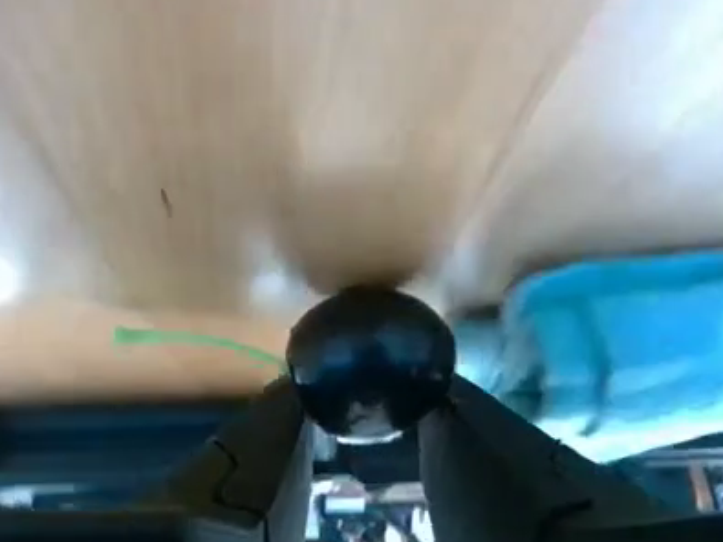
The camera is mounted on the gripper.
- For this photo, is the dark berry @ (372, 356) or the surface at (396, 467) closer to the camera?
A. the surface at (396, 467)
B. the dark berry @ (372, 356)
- B. the dark berry @ (372, 356)
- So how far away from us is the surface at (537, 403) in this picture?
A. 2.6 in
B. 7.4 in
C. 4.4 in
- C. 4.4 in
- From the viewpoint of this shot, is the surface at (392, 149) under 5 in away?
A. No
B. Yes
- B. Yes
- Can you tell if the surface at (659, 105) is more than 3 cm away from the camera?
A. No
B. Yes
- B. Yes
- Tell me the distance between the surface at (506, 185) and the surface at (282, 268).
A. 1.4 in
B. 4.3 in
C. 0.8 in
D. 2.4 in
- A. 1.4 in
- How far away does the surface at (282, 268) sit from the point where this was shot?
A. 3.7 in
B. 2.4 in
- A. 3.7 in
